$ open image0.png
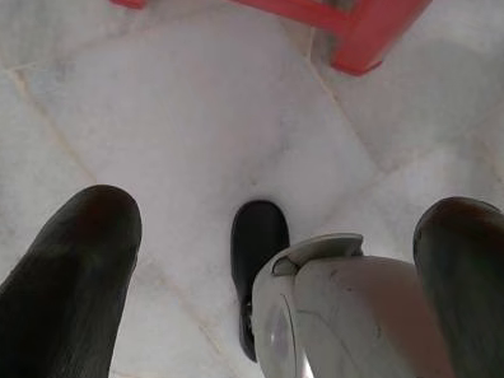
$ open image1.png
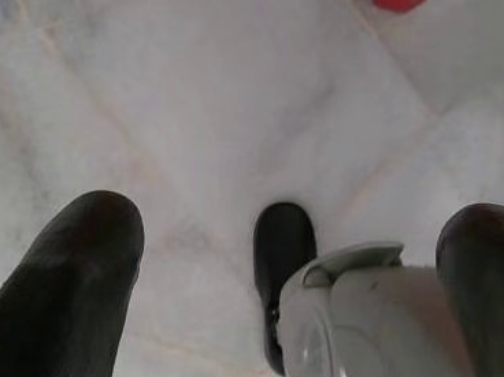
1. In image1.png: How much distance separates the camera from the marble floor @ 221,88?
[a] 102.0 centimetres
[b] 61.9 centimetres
b
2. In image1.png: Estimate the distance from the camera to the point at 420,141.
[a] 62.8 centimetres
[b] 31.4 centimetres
a
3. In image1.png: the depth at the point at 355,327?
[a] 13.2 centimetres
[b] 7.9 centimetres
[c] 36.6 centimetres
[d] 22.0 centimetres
d
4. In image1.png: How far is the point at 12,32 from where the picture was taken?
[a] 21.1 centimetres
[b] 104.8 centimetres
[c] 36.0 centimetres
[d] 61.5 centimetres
d
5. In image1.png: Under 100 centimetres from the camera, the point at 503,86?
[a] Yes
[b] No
a
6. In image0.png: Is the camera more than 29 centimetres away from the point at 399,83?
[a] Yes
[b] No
a
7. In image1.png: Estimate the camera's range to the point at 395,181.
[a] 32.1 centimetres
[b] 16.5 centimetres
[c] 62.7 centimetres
c
